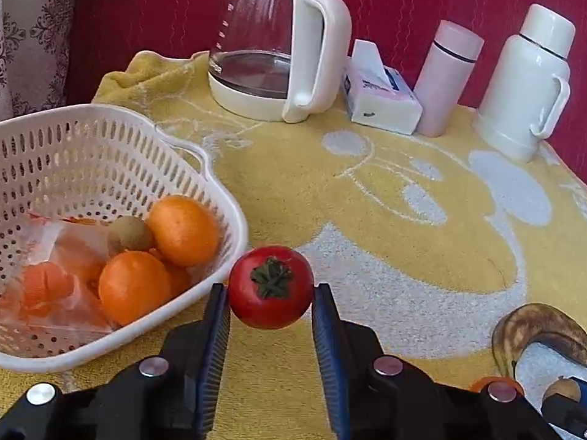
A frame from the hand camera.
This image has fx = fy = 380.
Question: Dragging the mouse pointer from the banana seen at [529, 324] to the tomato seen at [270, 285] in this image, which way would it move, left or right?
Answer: Left

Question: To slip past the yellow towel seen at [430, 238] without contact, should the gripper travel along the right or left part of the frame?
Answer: Left

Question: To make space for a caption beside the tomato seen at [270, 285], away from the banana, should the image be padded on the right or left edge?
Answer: Left

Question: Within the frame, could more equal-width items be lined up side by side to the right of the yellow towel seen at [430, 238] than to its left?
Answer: No

